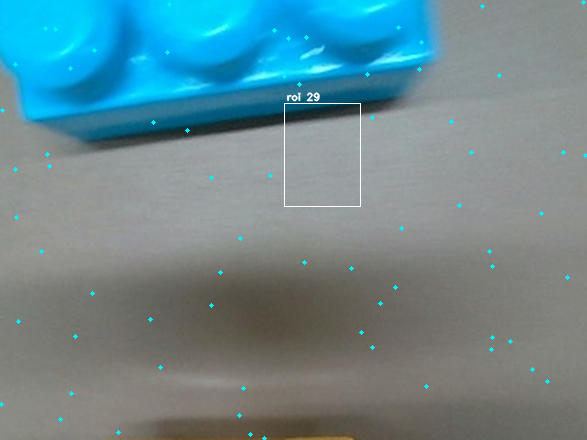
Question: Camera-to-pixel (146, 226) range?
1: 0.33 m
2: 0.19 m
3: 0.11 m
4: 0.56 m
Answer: 2

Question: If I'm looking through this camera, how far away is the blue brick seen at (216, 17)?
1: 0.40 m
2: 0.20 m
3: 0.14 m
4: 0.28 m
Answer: 3

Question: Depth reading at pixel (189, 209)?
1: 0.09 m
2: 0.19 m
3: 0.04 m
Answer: 2

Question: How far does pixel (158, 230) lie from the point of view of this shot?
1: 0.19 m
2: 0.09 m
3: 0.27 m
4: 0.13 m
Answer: 1

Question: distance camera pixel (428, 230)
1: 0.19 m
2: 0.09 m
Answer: 1

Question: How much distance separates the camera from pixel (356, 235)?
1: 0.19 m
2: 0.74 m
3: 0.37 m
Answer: 1

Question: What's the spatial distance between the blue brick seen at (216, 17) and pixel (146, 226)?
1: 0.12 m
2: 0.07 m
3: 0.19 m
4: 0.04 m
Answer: 2

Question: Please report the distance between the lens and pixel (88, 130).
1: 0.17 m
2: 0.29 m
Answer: 1

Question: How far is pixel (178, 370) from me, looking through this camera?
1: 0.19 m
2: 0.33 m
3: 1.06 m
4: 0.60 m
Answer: 1

